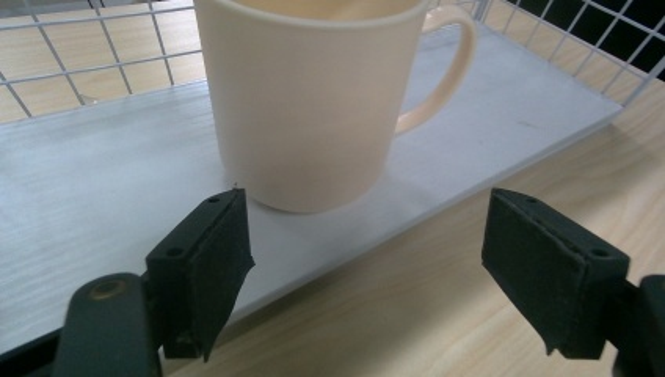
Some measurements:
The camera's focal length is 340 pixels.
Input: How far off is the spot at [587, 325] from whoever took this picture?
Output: About 67 millimeters.
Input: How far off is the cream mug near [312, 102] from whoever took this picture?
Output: About 112 millimeters.
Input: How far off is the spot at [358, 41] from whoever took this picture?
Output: About 98 millimeters.
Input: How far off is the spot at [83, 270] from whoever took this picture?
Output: About 134 millimeters.
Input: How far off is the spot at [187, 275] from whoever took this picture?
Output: About 65 millimeters.
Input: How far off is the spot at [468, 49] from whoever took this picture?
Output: About 152 millimeters.
